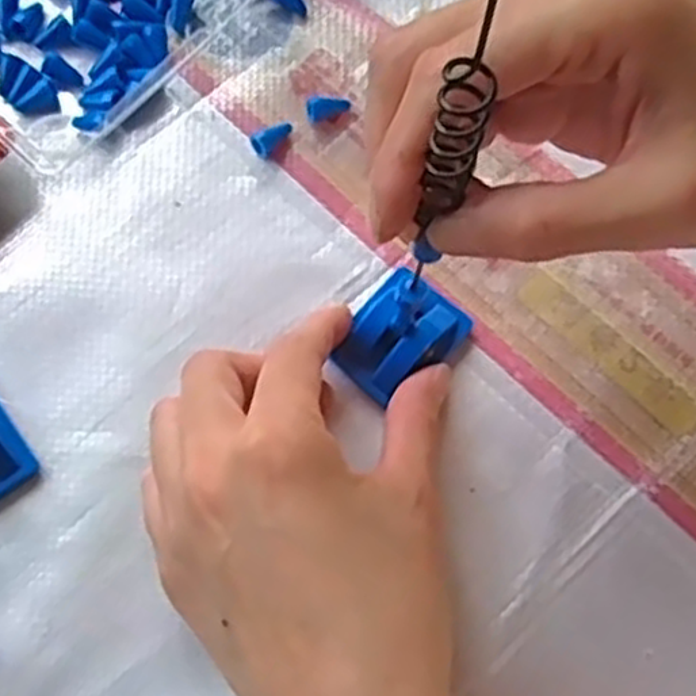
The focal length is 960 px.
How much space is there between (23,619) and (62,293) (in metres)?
0.115

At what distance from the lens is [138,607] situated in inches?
12.26

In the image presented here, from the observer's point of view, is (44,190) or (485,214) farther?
(44,190)

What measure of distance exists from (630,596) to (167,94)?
0.248m

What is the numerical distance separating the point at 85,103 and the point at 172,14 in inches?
1.98

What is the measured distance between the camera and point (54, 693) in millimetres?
300

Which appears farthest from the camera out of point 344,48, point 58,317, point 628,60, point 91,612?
point 344,48

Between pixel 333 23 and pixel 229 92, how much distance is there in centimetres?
5.1

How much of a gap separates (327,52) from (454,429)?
0.516ft

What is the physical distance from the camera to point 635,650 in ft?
1.018

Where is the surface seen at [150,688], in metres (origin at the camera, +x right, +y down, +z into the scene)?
(-0.064, 0.110, 0.303)

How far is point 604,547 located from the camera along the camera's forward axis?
0.322 m

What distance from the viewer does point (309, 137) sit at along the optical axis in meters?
0.367

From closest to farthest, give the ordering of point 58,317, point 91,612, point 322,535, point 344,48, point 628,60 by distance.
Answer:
point 628,60 → point 322,535 → point 91,612 → point 58,317 → point 344,48

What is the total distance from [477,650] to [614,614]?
1.81 inches

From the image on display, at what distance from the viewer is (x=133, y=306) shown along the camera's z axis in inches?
13.47

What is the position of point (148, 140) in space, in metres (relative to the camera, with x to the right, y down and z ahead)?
(-0.077, -0.080, 0.368)

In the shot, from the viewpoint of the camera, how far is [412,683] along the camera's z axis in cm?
25.5

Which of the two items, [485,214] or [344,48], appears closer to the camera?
[485,214]

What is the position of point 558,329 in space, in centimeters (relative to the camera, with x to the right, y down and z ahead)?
(7.3, -0.6, 34.5)

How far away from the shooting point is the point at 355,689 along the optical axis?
24.8 cm

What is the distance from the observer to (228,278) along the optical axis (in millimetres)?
348
